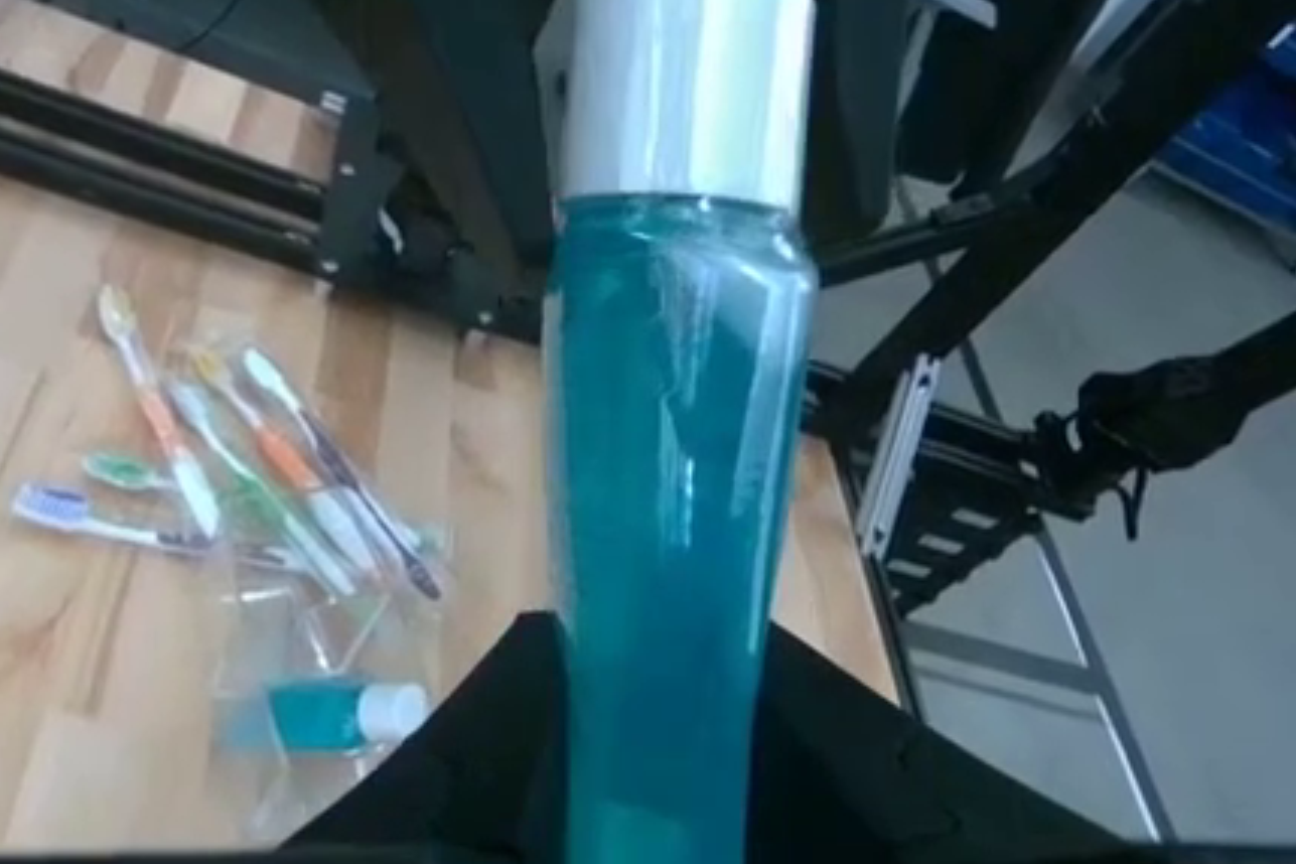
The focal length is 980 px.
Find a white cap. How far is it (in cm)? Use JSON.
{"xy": [690, 25], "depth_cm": 7.9}
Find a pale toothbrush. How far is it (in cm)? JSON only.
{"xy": [113, 303], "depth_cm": 55.1}
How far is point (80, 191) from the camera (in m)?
0.589
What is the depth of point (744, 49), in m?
0.080
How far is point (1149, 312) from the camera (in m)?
3.574
